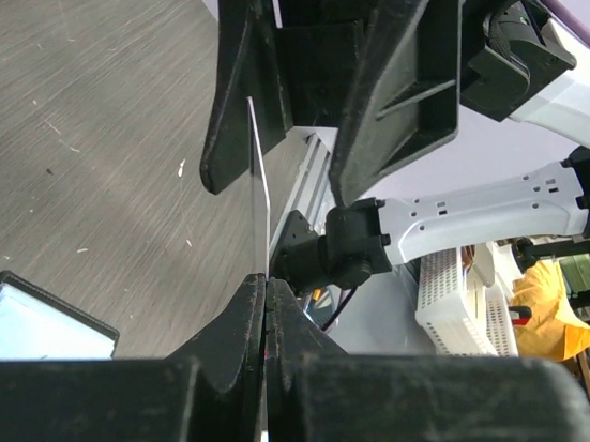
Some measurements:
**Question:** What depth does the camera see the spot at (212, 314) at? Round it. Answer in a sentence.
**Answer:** In this image, the depth of the spot at (212, 314) is roughly 48 cm.

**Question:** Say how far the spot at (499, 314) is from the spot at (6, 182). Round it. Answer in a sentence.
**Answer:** distance from the spot at (499, 314) to the spot at (6, 182) is roughly 93 cm

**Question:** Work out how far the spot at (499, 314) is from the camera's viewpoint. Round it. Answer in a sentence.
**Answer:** The z-distance from the camera to the spot at (499, 314) is 98 cm.

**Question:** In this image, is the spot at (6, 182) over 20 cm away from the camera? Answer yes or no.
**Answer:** yes

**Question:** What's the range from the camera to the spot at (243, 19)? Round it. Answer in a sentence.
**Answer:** The spot at (243, 19) is at a depth of 19 cm.

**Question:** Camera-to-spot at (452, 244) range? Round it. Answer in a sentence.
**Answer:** Along the camera's viewing axis, the spot at (452, 244) is 50 cm out.

